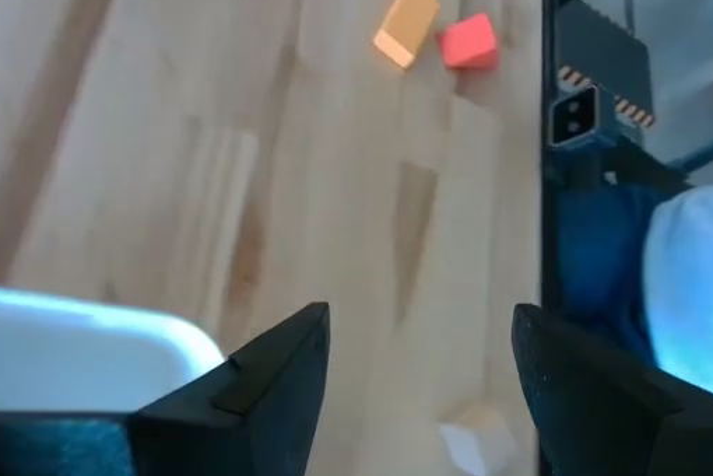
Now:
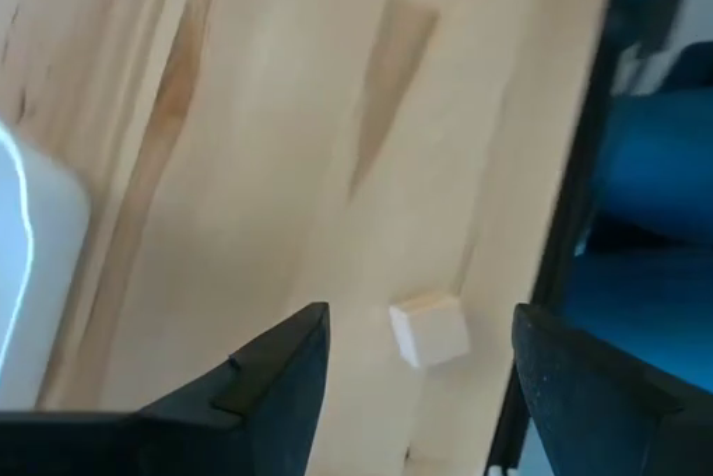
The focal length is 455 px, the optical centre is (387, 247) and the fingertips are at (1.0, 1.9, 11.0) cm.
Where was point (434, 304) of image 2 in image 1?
[484, 416]
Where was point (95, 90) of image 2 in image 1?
[177, 267]
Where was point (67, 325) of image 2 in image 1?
out of view
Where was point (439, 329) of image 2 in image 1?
[495, 439]
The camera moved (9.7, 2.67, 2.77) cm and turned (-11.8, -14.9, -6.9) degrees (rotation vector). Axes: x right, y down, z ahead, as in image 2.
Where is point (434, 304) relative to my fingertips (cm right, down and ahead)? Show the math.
Same point in image 1: (484, 416)
Lens distortion: small
Without the rotation = (484, 416) rotated by (11.8, 14.9, 6.9) degrees = (591, 343)
Parallax in x = 591 − 434 = 157 px
Pixels from centre = 591 − 387 = 204 px
Depth = (focal length × move right − pixels from centre × move ahead) ÷ parallax = (455 × 9.7 − 204 × 2.77) ÷ 157 = (4413.5 − 565.08) ÷ 157 = 3848.42 ÷ 157 = 24.5 cm
Right of the camera = (x − centre x) × depth ÷ focal length = (434 − 387) × 24.5 ÷ 455 = 2.5 cm
Down from the camera = (y − centre y) × depth ÷ focal length = (304 − 247) × 24.5 ÷ 455 = 3.1 cm
From the fingertips = (right, down, depth) − fingertips = (2.5, 3.1, 24.5) − (1.0, 1.9, 11.0) = (1.5, 1.2, 13.5) cm
Between the fingers? no
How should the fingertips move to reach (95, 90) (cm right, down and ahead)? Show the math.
Same point in image 1: (177, 267)
Lens distortion: small
Without the rotation = (177, 267) rotated by (11.8, 14.9, 6.9) degrees = (310, 157)
Parallax in x = 310 − 95 = 215 px
Pixels from centre = 310 − 387 = -77 px
Depth = (focal length × move right − pixels from centre × move ahead) ÷ parallax = (455 × 9.7 − (-77) × 2.77) ÷ 215 = (4413.5 − (-213.29)) ÷ 215 = 4626.79 ÷ 215 = 21.5 cm
Right of the camera ≈ -14.0 cm
Down from the camera ≈ -7.6 cm
From the fingertips = (right, down, depth) − fingertips = (-14.0, -7.6, 21.5) − (1.0, 1.9, 11.0) = (-15.0, -9.5, 10.5) cm
Between the fingers? no
